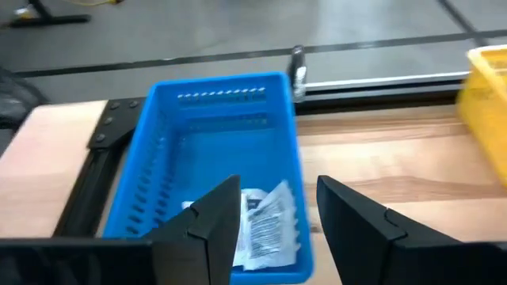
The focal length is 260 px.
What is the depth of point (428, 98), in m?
0.245
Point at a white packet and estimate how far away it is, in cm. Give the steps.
Pixel: (270, 222)
Edge pixels: (266, 197), (271, 266)
Span in the image = √((271 - 266)² + (266 - 197)²) = 69 px
Actual span ≈ 4.7 cm
Depth = focal length · actual span / span in the image = 260 · 4.7 / 69 = 17.7 cm
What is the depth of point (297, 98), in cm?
23.9
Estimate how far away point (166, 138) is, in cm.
21.8
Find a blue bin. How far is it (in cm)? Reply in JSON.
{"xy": [215, 130], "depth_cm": 23.9}
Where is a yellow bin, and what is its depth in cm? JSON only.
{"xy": [483, 95], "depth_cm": 19.5}
